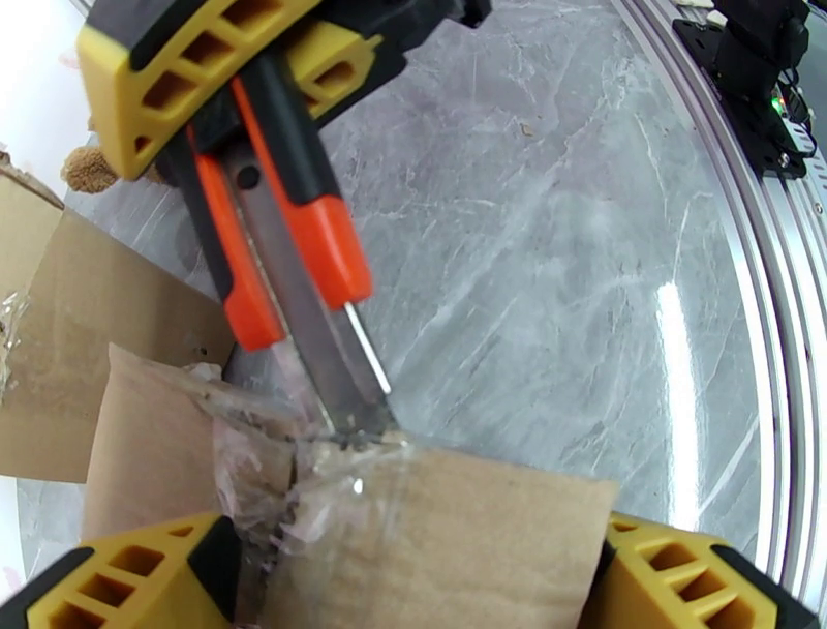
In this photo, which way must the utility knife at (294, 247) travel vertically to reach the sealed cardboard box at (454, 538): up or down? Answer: Down
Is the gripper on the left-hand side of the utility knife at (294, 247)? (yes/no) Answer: No
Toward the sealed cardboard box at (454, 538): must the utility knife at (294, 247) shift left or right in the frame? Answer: Right
